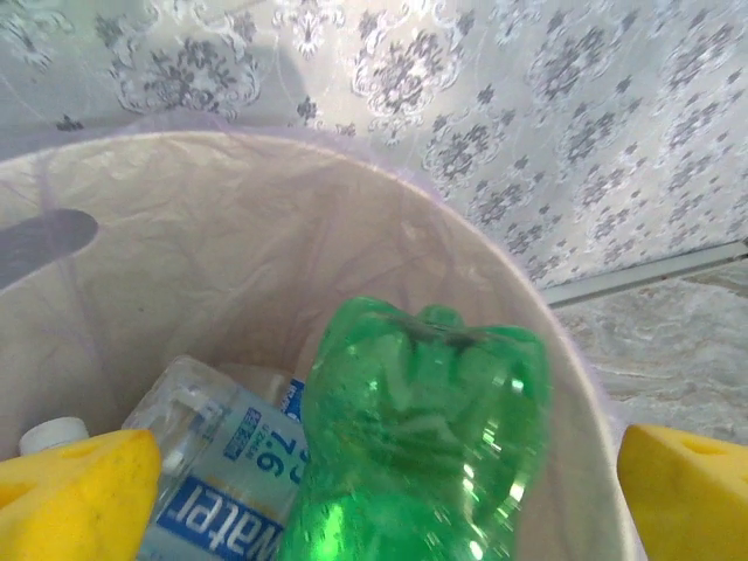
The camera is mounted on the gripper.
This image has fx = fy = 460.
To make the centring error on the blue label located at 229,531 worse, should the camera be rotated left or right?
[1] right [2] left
1
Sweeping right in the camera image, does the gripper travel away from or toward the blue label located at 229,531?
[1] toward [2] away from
2
